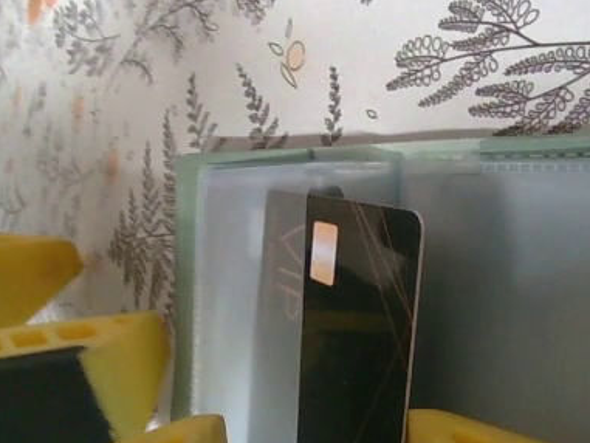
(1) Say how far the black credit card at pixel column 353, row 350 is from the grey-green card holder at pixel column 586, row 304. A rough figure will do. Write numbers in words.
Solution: Thirty-seven millimetres
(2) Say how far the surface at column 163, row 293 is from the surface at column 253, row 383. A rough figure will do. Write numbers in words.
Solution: Sixty-five millimetres
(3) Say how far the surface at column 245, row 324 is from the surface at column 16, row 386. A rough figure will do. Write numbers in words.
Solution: Fifty-four millimetres
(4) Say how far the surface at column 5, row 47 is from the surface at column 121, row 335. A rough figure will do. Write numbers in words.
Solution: Three hundred sixty-five millimetres
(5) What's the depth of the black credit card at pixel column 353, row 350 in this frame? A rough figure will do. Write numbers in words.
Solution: One hundred one millimetres
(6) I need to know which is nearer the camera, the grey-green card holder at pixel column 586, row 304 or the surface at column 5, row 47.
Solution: The grey-green card holder at pixel column 586, row 304
